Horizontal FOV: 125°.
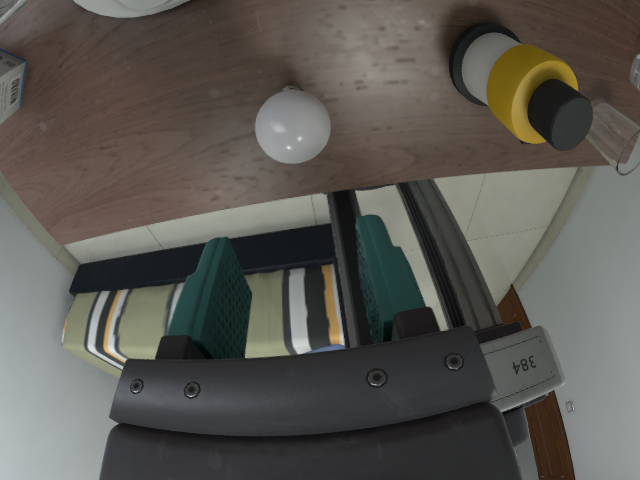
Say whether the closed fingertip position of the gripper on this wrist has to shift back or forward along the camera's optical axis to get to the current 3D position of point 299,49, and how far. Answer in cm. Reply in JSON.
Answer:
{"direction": "forward", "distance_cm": 10.1}

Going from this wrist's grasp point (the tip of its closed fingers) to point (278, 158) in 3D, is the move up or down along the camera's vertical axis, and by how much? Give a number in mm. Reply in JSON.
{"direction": "up", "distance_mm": 70}

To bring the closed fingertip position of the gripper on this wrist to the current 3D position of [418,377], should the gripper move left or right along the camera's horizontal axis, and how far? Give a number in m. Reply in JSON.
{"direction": "right", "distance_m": 0.031}

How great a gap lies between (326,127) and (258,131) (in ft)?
0.165

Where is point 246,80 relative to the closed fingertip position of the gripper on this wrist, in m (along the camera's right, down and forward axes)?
(-0.061, -0.163, 0.119)

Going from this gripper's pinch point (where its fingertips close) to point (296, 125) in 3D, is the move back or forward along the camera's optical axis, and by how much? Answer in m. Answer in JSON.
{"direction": "forward", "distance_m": 0.060}

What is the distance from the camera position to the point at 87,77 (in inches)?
8.15

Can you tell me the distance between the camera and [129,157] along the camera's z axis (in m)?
0.292

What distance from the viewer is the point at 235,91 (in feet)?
0.842

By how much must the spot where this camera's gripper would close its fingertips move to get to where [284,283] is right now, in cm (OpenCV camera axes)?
(-14.2, 17.8, 111.3)

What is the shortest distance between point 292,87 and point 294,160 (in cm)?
8.9

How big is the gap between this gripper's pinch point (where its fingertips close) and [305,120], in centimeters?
11.0

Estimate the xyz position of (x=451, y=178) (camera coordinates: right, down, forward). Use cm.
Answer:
(65.1, -30.4, 133.5)

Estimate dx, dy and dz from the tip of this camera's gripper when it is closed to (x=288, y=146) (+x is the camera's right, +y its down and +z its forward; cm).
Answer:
(-1.3, -7.5, 6.9)

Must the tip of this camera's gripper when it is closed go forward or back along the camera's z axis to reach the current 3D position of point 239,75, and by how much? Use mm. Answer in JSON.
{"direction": "forward", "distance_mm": 114}

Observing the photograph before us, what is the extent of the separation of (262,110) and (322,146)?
5.3cm

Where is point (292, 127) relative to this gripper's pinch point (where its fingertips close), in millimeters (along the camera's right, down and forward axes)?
(-9, -86, 60)

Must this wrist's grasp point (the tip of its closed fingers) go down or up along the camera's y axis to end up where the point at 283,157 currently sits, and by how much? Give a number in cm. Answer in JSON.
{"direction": "up", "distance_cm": 7.0}

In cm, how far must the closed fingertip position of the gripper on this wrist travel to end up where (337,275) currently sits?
53.0

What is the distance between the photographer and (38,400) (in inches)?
36.39
